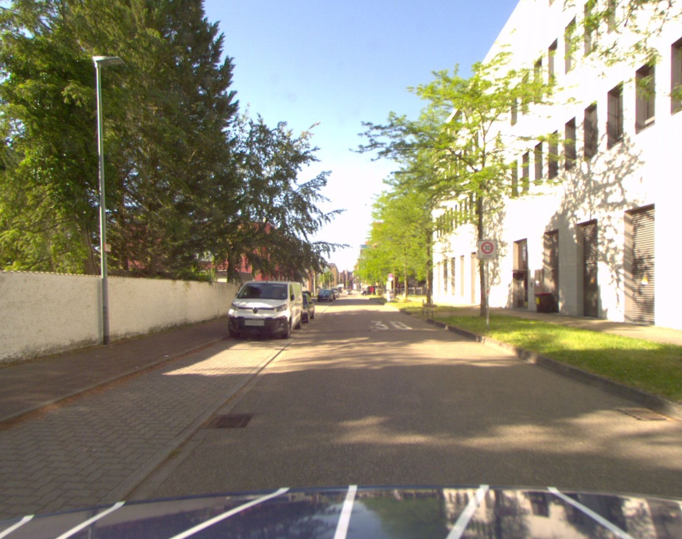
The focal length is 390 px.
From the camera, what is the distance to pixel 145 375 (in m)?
7.30

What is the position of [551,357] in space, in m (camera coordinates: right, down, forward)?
(4.49, 1.86, 8.00)

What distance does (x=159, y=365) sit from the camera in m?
8.10

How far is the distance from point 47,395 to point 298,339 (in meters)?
8.19

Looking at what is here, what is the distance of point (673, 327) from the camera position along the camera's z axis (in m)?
12.0

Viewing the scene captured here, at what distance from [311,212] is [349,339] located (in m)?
13.6

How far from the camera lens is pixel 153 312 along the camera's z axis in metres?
12.6

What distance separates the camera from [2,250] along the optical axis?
11.5 m

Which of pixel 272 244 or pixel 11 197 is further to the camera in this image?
pixel 272 244

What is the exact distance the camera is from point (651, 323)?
13.3m

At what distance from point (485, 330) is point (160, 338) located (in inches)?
415

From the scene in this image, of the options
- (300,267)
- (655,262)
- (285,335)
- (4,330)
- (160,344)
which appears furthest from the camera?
(300,267)

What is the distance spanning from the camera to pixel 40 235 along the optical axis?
40.6 feet

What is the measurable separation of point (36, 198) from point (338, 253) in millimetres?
14451

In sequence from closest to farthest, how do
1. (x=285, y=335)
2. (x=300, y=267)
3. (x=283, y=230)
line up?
(x=285, y=335), (x=283, y=230), (x=300, y=267)

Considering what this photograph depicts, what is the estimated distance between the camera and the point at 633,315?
14.1 m

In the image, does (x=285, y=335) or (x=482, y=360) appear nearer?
(x=482, y=360)

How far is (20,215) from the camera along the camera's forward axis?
12.7m

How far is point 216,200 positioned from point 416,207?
16.2 metres

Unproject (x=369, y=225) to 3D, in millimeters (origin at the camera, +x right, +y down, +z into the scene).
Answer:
(3025, -4449, 40470)

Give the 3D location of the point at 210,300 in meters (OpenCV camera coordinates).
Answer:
(-5.85, 1.45, 17.66)

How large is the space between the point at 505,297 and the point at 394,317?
27.8ft

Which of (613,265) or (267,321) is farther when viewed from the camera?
(613,265)
